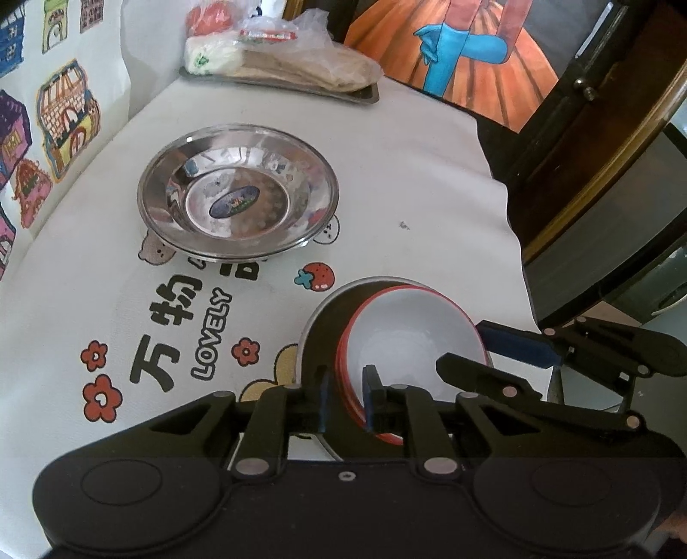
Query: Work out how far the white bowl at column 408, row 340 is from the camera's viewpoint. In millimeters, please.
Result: Close to 182 mm.
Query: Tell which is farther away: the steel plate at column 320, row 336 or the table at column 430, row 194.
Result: It's the table.
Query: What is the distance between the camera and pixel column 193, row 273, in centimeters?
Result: Maybe 22 cm.
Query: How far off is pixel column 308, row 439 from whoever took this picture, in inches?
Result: Roughly 8 in.
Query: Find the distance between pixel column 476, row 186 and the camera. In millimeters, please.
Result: I'd estimate 395 mm.
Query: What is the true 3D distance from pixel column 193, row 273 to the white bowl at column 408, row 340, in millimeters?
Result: Estimated: 162 mm.
